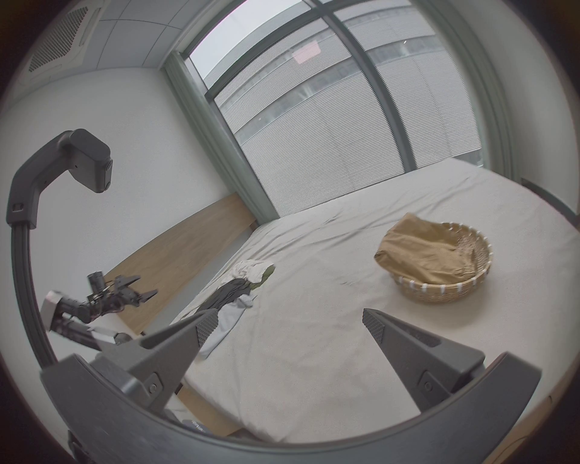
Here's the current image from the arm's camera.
How far is the point at (428, 196) located from the point at (328, 182) in metres? Roughly is fine.
=> 0.9 m
How far are the point at (255, 149) and the point at (222, 100) from each other in metres? Roughly is fine.
=> 0.7 m
Quick check: how far is the point at (320, 207) from the point at (407, 221) in metres? Roughly is fine.
=> 0.9 m
I'd like the distance from the camera to the point at (320, 207). (Unit: metres) Roughly is fine.
=> 1.3 m
Give me the range from the camera to the point at (407, 221). (Unit: metres) Roughly is fine.
=> 0.4 m
Which one is more distant from the lens: the point at (428, 196) or the point at (255, 149)?
=> the point at (255, 149)
Find the distance between the point at (271, 124) and the camera. (Unit: metres) Roughly is fine.
=> 1.3 m
